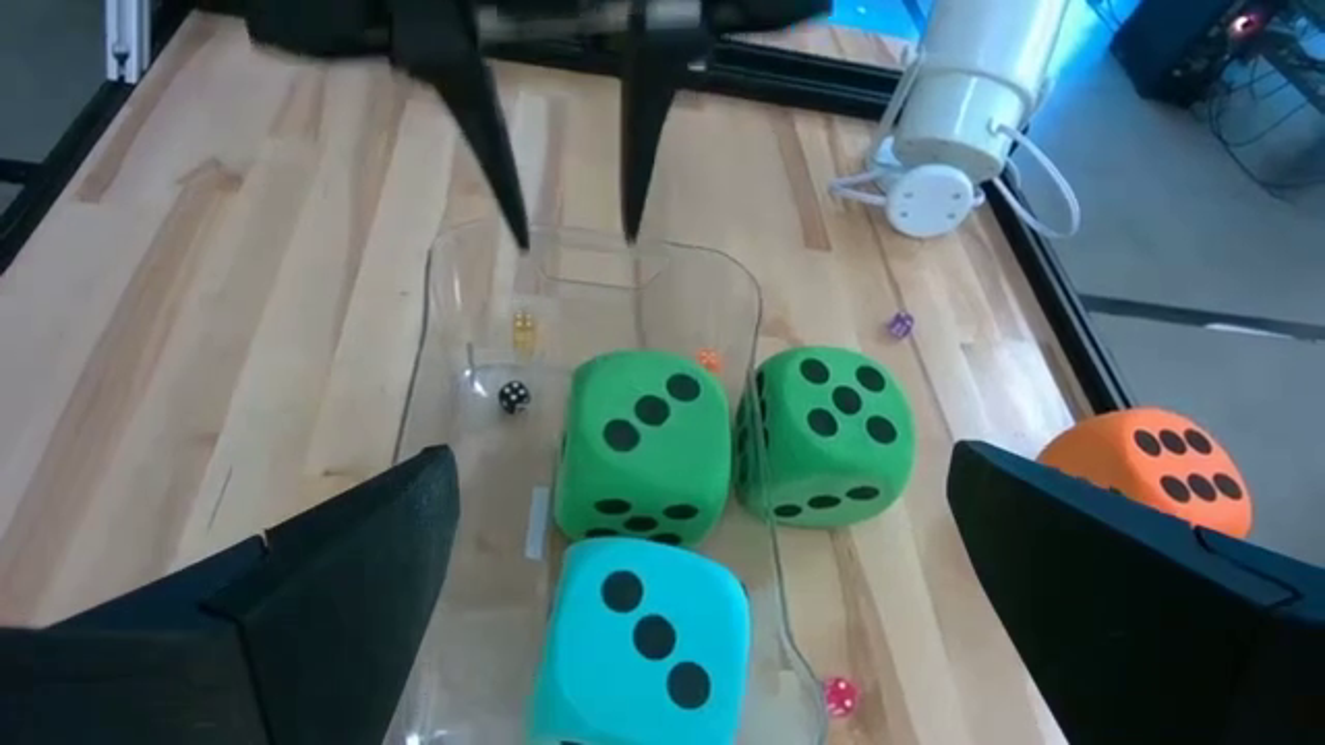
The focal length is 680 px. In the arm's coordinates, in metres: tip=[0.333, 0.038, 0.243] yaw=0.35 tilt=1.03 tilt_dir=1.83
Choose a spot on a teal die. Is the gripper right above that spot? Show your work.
Teal die: pixel (646, 650)
Going straight down, the gripper lands at: (613, 713)
Error right in the picture ≈ 0.012 m
Error up in the picture ≈ 0.022 m
Picture right, in the arm's axes = (cos(yaw), sin(yaw)) = (cos(0.35), sin(0.35)) = (0.939, 0.343)
Picture up, in the arm's axes = (-sin(yaw), cos(yaw)) = (-0.343, 0.939)
Move = error right · picture right + error up · picture up = 0.012 · (0.939, 0.343) + 0.022 · (-0.343, 0.939) = (0.004, 0.025) m
Goal = tip + move = (0.333, 0.038) + (0.004, 0.025) = (0.337, 0.063) m
Distance to move = √(0.004² + 0.025²) = 0.025 m
Lined up (within 0.02 m)? 0.025 ≥ 0.02, so no
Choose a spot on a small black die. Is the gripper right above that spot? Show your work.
Small black die: pixel (512, 396)
Going straight down, the gripper lands at: (613, 713)
Error right in the picture ≈ -0.060 m
Error up in the picture ≈ 0.176 m
Picture right, in the arm's axes = (cos(yaw), sin(yaw)) = (cos(0.35), sin(0.35)) = (0.939, 0.343)
Picture up, in the arm's axes = (-sin(yaw), cos(yaw)) = (-0.343, 0.939)
Move = error right · picture right + error up · picture up = -0.060 · (0.939, 0.343) + 0.176 · (-0.343, 0.939) = (-0.117, 0.145) m
Goal = tip + move = (0.333, 0.038) + (-0.117, 0.145) = (0.216, 0.183) m
Distance to move = √((-0.117)² + 0.145²) = 0.186 m
Lined up (within 0.02 m)? 0.186 ≥ 0.02, so no
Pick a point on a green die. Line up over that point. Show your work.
Green die: pixel (646, 445)
Going straight down, the gripper lands at: (613, 713)
Error right in the picture ≈ 0.010 m
Error up in the picture ≈ 0.111 m
Picture right, in the arm's axes = (cos(yaw), sin(yaw)) = (cos(0.35), sin(0.35)) = (0.939, 0.343)
Picture up, in the arm's axes = (-sin(yaw), cos(yaw)) = (-0.343, 0.939)
Move = error right · picture right + error up · picture up = 0.010 · (0.939, 0.343) + 0.111 · (-0.343, 0.939) = (-0.029, 0.108) m
Goal = tip + move = (0.333, 0.038) + (-0.029, 0.108) = (0.304, 0.146) m
Distance to move = √((-0.029)² + 0.108²) = 0.112 m
Lined up before the move (within 0.02 m)? 0.112 ≥ 0.02, so no
